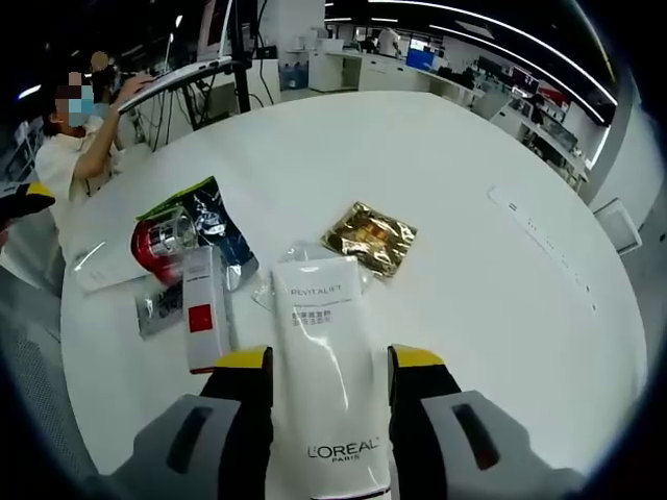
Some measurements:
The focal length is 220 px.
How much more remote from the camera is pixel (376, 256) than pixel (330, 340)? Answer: 3.9 centimeters
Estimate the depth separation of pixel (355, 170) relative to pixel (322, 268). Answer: 8.8 centimeters
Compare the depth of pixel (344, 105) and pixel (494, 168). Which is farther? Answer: pixel (344, 105)
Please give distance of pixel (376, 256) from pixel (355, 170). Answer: 12.4 centimeters
